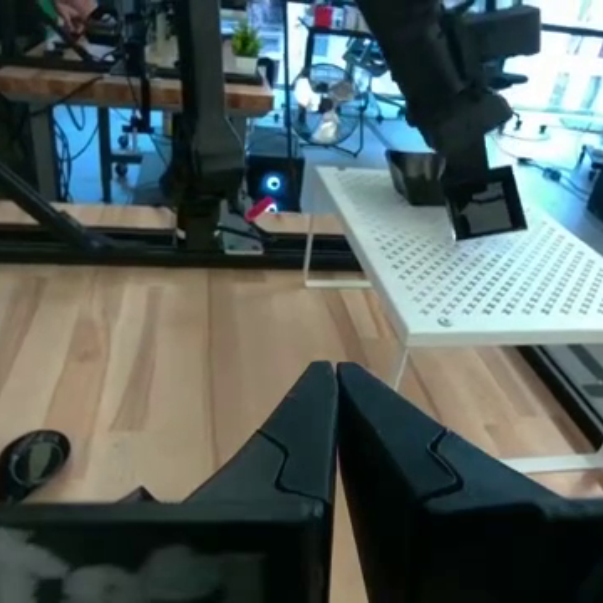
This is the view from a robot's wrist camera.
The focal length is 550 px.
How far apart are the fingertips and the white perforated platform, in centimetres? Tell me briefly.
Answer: Around 36.1 cm, I'd say.
